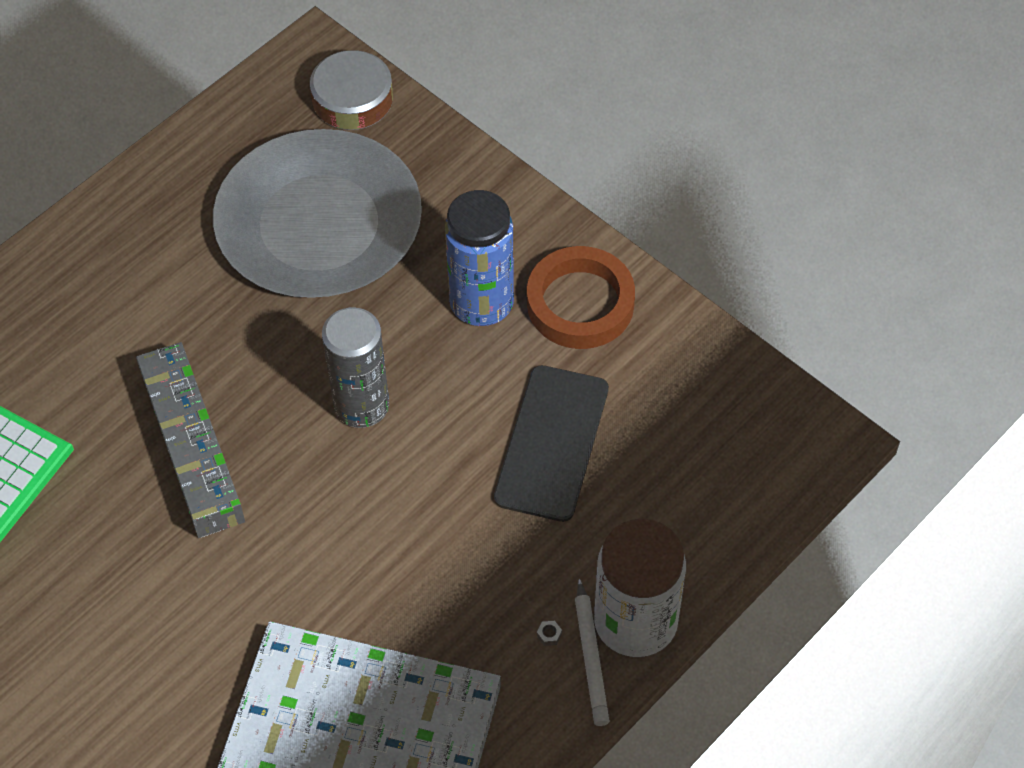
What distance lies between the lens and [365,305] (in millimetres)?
1959

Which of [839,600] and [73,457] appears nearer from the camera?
[73,457]

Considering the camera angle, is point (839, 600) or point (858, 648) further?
point (839, 600)

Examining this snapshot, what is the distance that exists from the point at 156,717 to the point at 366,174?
23.98 inches

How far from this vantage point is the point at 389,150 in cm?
203.1

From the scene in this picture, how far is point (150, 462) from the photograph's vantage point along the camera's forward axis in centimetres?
186.8

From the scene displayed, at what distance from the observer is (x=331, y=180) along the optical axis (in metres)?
2.035

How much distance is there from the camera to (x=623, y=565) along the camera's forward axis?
1659 mm

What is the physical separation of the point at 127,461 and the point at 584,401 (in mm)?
435

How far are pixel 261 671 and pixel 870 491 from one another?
121.7 centimetres

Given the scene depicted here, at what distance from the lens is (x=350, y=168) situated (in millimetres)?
2037

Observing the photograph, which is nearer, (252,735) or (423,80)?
(252,735)

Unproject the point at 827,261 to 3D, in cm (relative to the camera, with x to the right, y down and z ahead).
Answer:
(46.4, -18.0, 291.7)

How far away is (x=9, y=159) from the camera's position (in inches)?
119.22

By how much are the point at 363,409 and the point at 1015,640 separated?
0.631 meters

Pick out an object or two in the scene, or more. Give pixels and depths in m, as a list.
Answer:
- marker (591, 657): 1.746 m
- box (190, 440): 1.839 m

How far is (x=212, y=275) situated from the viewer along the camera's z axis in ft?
6.493

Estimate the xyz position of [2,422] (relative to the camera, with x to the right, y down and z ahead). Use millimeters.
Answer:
(-481, 36, 1872)
